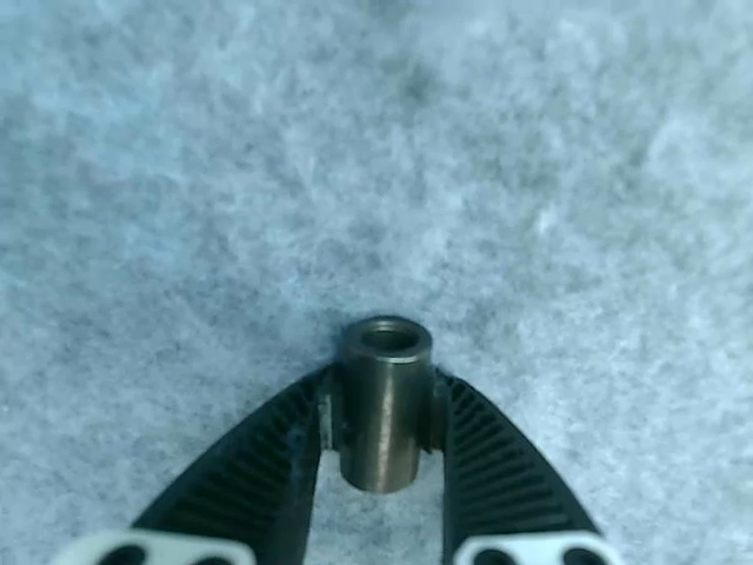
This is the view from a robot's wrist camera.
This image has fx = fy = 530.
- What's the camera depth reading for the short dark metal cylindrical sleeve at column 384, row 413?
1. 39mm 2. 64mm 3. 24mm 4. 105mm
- 4
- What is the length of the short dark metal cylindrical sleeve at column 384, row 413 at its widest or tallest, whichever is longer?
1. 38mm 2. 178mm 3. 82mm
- 1
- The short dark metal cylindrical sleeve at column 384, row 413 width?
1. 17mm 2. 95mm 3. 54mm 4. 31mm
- 1
